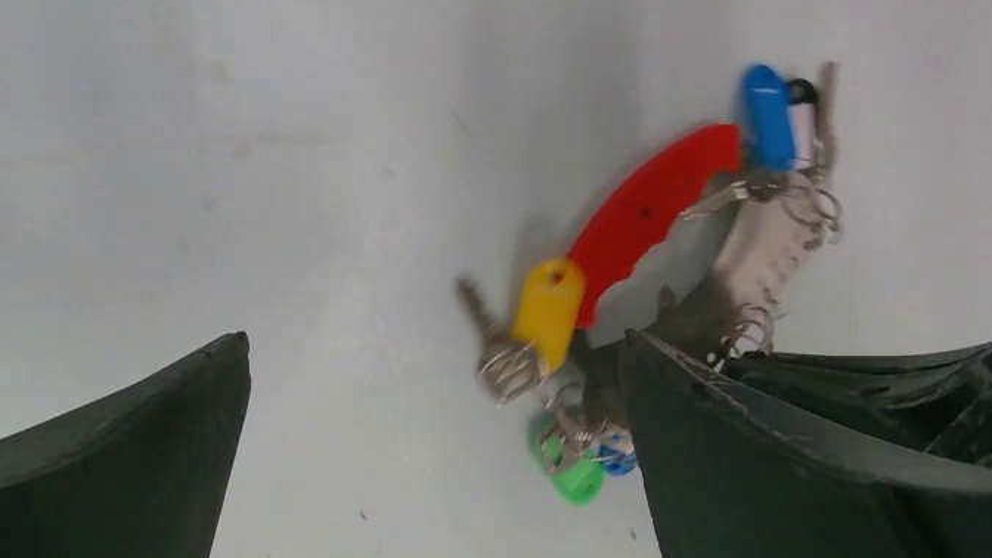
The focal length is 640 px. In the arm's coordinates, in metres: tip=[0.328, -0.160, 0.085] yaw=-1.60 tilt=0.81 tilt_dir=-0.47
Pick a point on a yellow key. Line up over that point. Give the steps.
Yellow key: pixel (554, 282)
Going straight down, the gripper lands at: (343, 291)
Error right in the picture ~ 0.079 m
Error up in the picture ~ -0.001 m
Picture right, in the arm's axes = (cos(yaw), sin(yaw)) = (cos(-1.60), sin(-1.60)) = (-0.029, -1.000)
Picture up, in the arm's axes = (-sin(yaw), cos(yaw)) = (1.000, -0.029)
Move = error right * picture right + error up * picture up = 0.079 * (-0.029, -1.000) + (-0.001) * (1.000, -0.029) = (-0.003, -0.079) m
Goal = tip + move = (0.328, -0.160) + (-0.003, -0.079) = (0.325, -0.239) m
Distance to move = sqrt((-0.003)**2 + (-0.079)**2) = 0.079 m
Lined up before moving (within 0.02 m)? 0.079 >= 0.02, so no
